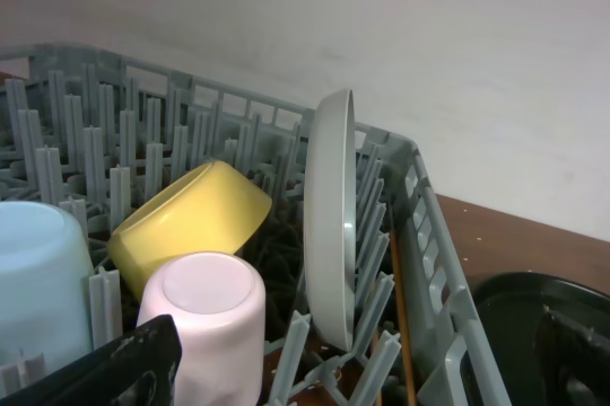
The side offset from the fingertips to the light-blue cup works out to 6 in left.
From the end effector fingertips to the plate at pixel (330, 182) it is 5 in.
In the pointing direction, the distance still to close between the jaws and the light-blue cup is 3 in.
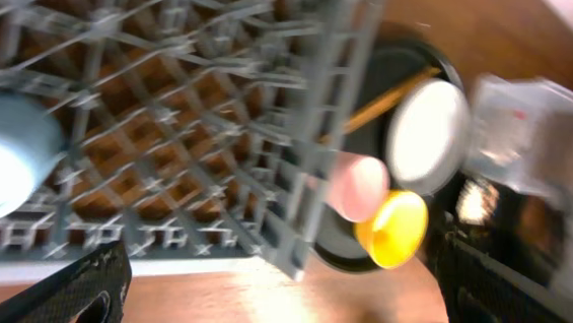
The side offset from the fingertips to the light-blue cup works out to 6 in left.
In the pointing direction, the distance still to close between the jaws and the light-blue cup is 4 in.
